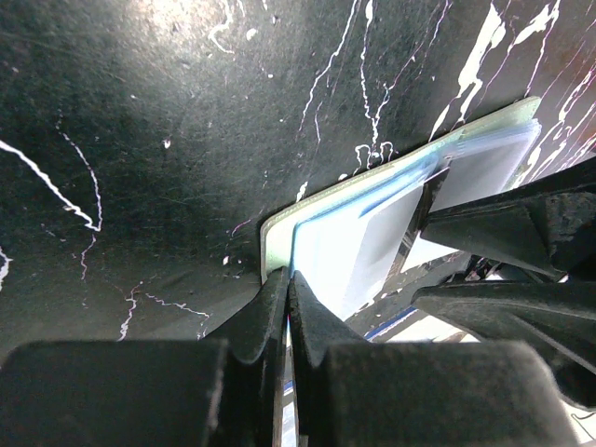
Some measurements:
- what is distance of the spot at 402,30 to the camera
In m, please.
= 0.099
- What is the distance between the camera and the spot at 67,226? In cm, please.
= 8.0
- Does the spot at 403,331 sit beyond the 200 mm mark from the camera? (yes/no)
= yes
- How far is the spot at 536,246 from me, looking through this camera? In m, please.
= 0.175
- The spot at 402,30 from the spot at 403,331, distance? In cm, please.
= 36.9
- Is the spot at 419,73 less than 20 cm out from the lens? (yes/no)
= yes
